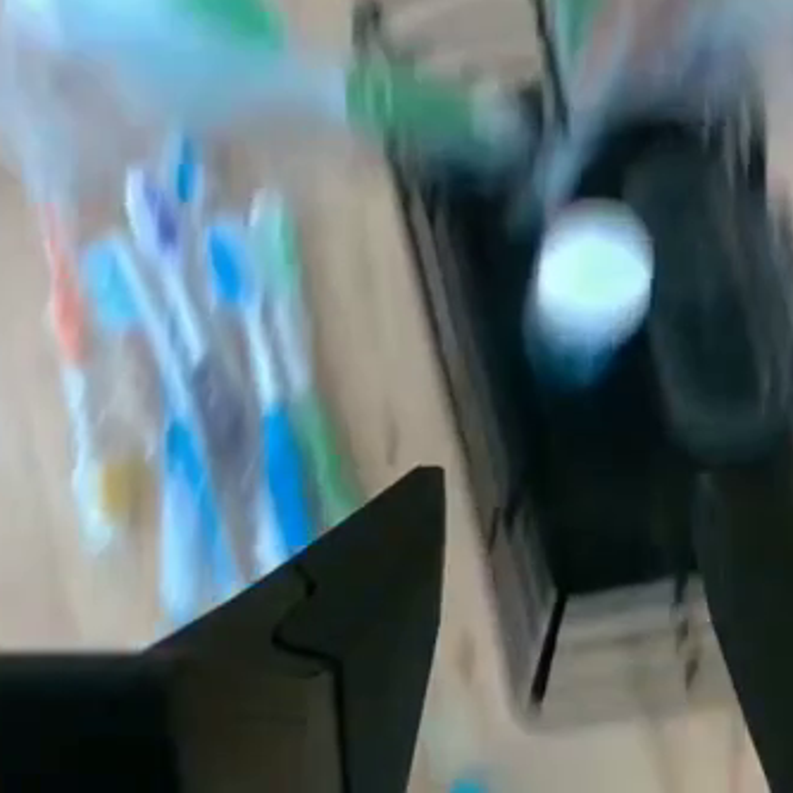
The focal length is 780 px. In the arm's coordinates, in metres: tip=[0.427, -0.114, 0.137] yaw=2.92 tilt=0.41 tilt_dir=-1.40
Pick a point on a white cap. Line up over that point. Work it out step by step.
White cap: pixel (589, 296)
Spot straight below the gripper: (600, 433)
Gap right in the picture ~ 0.000 m
Gap up in the picture ~ 0.033 m
Picture right, in the arm's axes = (cos(yaw), sin(yaw)) = (cos(2.92), sin(2.92)) = (-0.976, 0.220)
Picture up, in the arm's axes = (-sin(yaw), cos(yaw)) = (-0.220, -0.976)
Move = gap right * picture right + gap up * picture up = 0.000 * (-0.976, 0.220) + 0.033 * (-0.220, -0.976) = (-0.007, -0.032) m
Goal = tip + move = (0.427, -0.114) + (-0.007, -0.032) = (0.420, -0.146) m
Length of the move = sqrt((-0.007)**2 + (-0.032)**2) = 0.033 m
Lined up to begin with (within 0.02 m)? 0.033 >= 0.02, so no
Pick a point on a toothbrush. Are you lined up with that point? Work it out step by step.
Toothbrush: pixel (272, 246)
Spot straight below the gripper: (600, 433)
Gap right in the picture ~ -0.106 m
Gap up in the picture ~ 0.059 m
Picture right, in the arm's axes = (cos(yaw), sin(yaw)) = (cos(2.92), sin(2.92)) = (-0.976, 0.220)
Picture up, in the arm's axes = (-sin(yaw), cos(yaw)) = (-0.220, -0.976)
Move = gap right * picture right + gap up * picture up = -0.106 * (-0.976, 0.220) + 0.059 * (-0.220, -0.976) = (0.090, -0.081) m
Goal = tip + move = (0.427, -0.114) + (0.090, -0.081) = (0.517, -0.195) m
Length of the move = sqrt(0.090**2 + (-0.081)**2) = 0.121 m
Lined up (within 0.02 m)? 0.121 >= 0.02, so no
